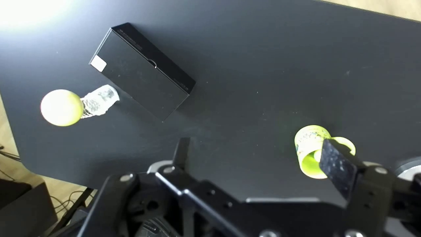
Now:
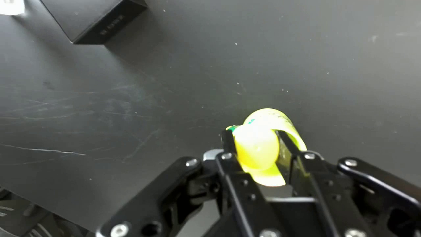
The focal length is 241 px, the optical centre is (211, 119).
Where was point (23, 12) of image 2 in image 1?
[118, 100]
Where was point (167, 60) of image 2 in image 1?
[214, 109]
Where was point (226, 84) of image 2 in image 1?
[255, 116]
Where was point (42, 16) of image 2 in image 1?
[130, 99]
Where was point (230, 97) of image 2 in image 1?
[260, 123]
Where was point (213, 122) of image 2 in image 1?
[251, 138]
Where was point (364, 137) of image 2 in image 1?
[354, 130]
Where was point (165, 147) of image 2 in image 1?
[224, 158]
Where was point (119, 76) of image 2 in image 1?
[185, 123]
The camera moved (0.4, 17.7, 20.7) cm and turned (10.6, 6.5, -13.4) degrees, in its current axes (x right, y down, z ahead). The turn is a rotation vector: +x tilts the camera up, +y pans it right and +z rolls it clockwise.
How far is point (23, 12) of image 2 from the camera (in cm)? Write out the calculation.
In image 1: (118, 100)
Lens distortion: small
Corrected for the turn = (118, 100) rotated by (-10.6, -6.5, 13.4) degrees = (88, 119)
Parallax in y = 119 - 12 = 107 px
Pixels from centre = 119 - 119 = 0 px
Depth = (focal length × move down - pixels from centre × move ahead) / parallax = (241 × 17.7 - 0 × 20.7) / 107 = (4265.7 - 0) / 107 = 4265.7 / 107 = 39.9 cm
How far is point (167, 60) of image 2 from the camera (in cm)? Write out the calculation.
In image 1: (214, 109)
Lens distortion: small
Corrected for the turn = (214, 109) rotated by (-10.6, -6.5, 13.4) degrees = (184, 151)
Parallax in y = 151 - 60 = 91 px
Pixels from centre = 151 - 119 = 32 px
Depth = (focal length × move down - pixels from centre × move ahead) / parallax = (241 × 17.7 - 32 × 20.7) / 91 = (4265.7 - 662.4) / 91 = 3603.3 / 91 = 39.6 cm
